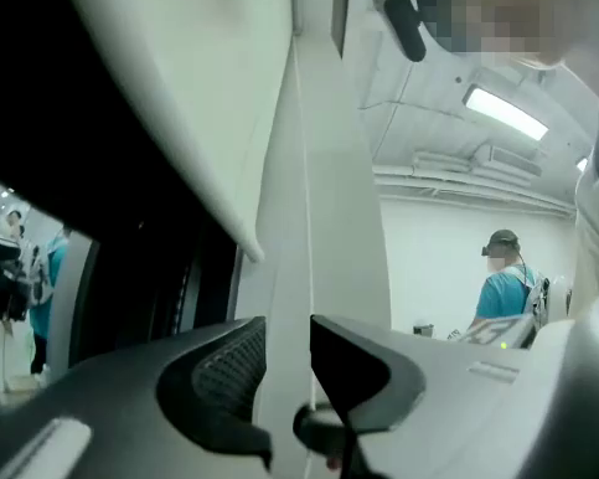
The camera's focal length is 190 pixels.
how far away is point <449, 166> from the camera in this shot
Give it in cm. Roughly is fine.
176 cm.
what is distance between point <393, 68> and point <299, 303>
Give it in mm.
1776 mm.
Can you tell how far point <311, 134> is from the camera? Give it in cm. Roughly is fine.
38 cm.
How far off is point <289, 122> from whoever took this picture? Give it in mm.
396 mm.
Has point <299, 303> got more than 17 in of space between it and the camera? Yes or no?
No.
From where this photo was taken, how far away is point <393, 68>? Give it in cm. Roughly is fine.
104 cm.
